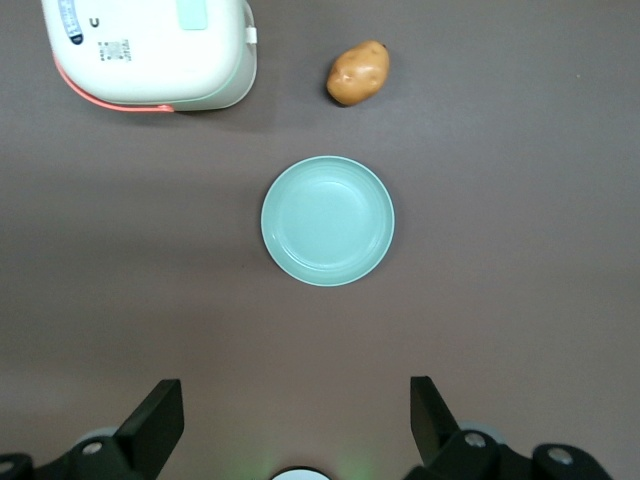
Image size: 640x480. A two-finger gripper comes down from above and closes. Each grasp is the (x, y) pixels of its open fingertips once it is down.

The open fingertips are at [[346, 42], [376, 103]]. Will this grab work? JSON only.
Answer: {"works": true}

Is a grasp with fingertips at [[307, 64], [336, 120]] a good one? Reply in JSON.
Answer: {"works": false, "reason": "slips"}

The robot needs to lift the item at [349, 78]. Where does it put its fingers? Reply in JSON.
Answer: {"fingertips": [[343, 45], [372, 104]]}

